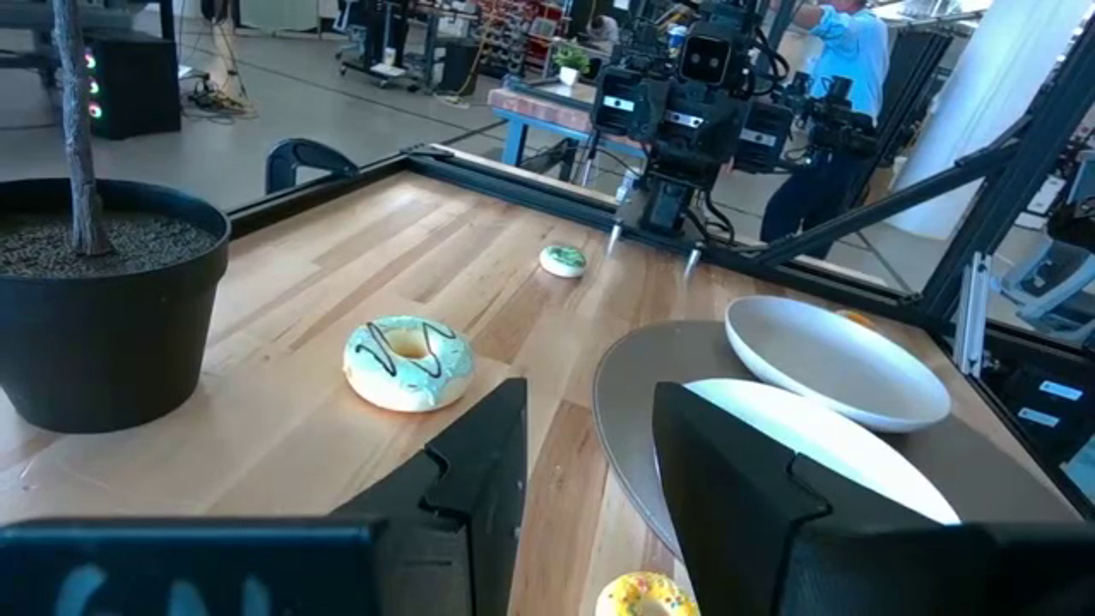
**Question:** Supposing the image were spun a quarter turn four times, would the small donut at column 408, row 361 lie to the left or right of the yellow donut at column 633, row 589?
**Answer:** left

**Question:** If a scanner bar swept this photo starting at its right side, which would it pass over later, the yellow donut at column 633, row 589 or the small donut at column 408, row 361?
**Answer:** the small donut

